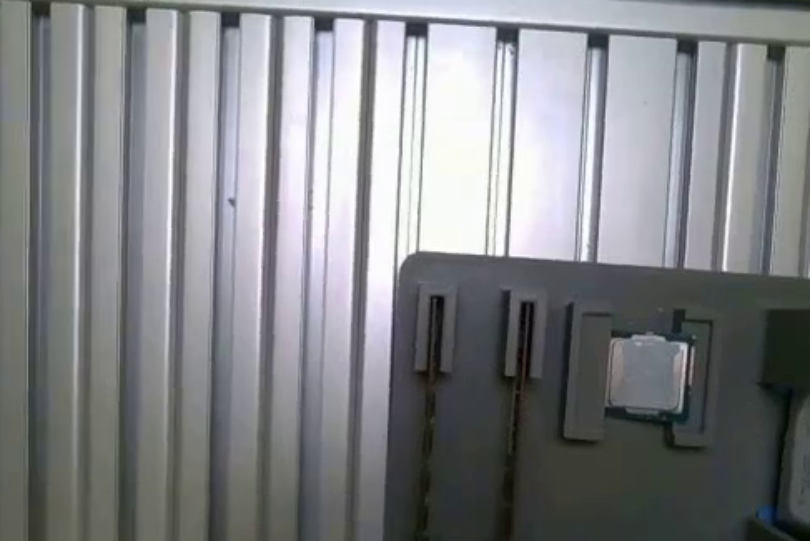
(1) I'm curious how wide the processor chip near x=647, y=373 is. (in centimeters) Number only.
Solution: 3.2
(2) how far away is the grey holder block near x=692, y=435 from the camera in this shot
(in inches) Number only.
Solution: 10.9
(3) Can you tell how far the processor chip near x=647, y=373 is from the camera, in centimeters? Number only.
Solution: 27.5
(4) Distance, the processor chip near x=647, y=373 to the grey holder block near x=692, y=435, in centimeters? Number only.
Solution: 3.2
